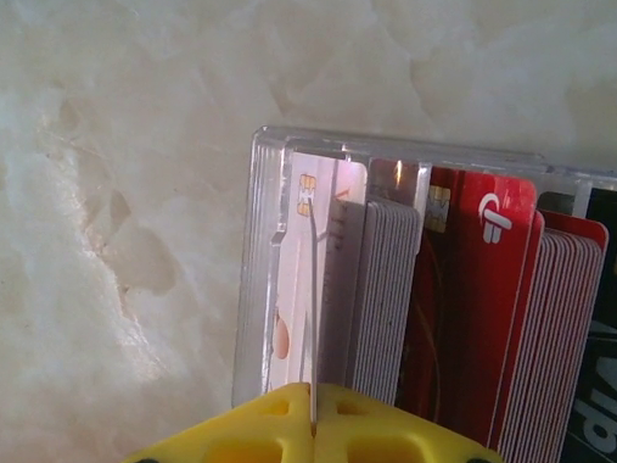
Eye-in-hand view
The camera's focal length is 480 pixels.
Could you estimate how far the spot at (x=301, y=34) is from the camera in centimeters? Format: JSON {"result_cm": 15.5}
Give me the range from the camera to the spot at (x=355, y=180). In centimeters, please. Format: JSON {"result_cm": 11.2}
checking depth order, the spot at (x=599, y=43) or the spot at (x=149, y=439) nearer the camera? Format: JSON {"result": "spot at (x=599, y=43)"}
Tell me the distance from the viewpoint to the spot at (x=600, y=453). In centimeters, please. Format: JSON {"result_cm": 11.0}
